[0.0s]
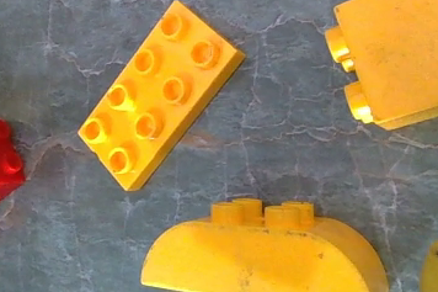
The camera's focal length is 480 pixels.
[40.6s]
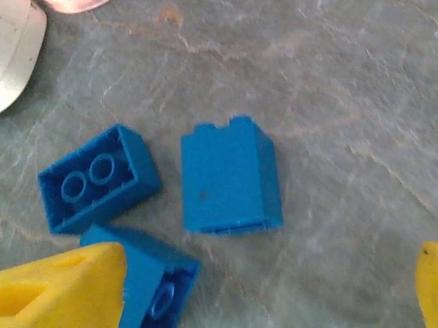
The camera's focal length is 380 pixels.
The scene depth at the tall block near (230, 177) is 0.14 m.
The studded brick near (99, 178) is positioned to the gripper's left.
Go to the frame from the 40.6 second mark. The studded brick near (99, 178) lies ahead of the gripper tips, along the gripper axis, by 0.08 m.
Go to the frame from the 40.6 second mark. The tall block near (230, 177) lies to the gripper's left.
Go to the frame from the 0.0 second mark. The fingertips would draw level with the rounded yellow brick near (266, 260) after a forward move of 0.02 m.
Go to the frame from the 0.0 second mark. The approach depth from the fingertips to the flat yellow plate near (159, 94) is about 0.08 m.
